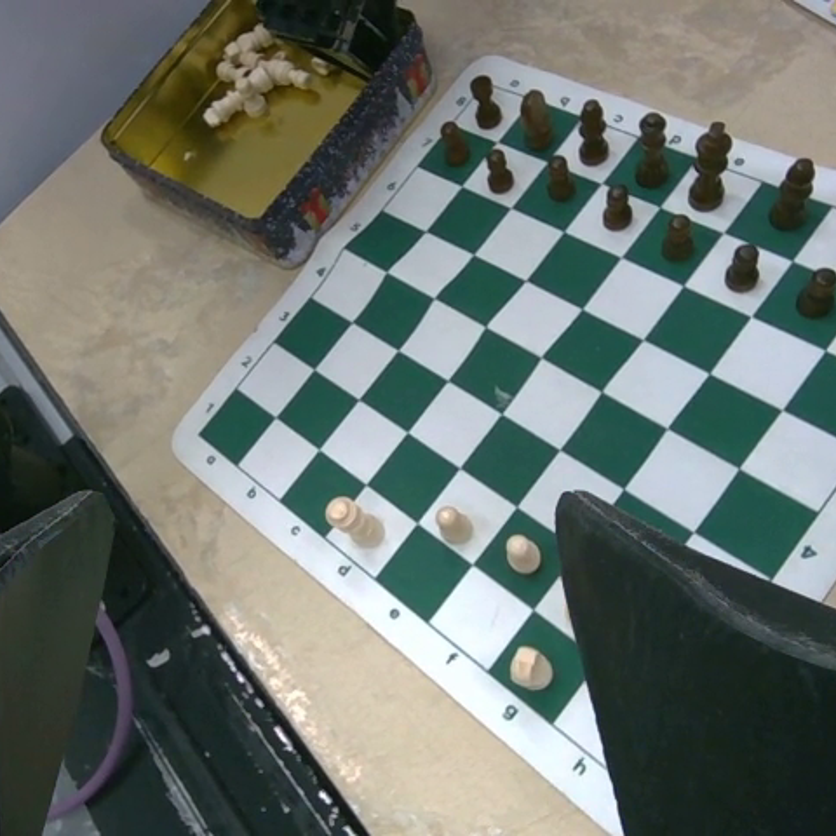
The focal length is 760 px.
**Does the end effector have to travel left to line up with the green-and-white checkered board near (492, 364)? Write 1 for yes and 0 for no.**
0

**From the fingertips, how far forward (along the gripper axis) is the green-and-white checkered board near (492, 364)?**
20.8 cm.

